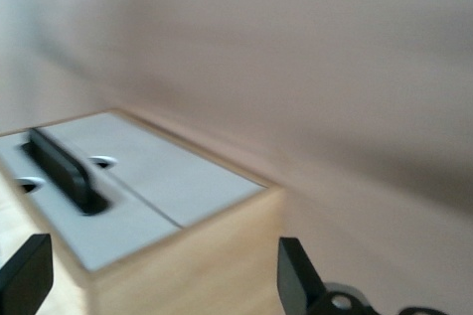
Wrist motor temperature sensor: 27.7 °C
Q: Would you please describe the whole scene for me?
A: A light wooden box stands near a plain, pale wall. Its top has grey panels with round holes, and a long black piece stands up from one of them. Dark gripper fingers show at the lower edge of the view.
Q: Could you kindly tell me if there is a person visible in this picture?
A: No, there isn't.
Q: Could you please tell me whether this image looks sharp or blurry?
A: Rather blurry.
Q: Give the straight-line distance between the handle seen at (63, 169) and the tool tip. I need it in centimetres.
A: 23.4
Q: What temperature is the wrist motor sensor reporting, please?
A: 27.7 °C
